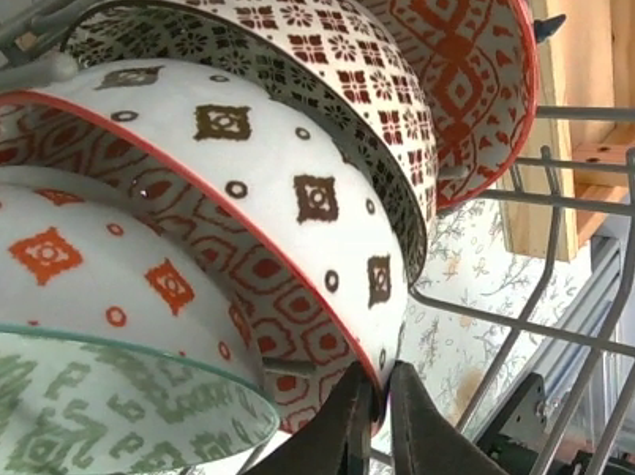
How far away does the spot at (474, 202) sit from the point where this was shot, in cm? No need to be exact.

About 43 centimetres

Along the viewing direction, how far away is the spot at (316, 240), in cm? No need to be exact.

About 12 centimetres

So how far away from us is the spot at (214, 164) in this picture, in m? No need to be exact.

About 0.11 metres

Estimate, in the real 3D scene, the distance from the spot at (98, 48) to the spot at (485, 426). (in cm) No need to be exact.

About 43 centimetres

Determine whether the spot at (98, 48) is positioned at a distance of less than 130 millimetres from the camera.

Nope

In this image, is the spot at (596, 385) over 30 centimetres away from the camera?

Yep

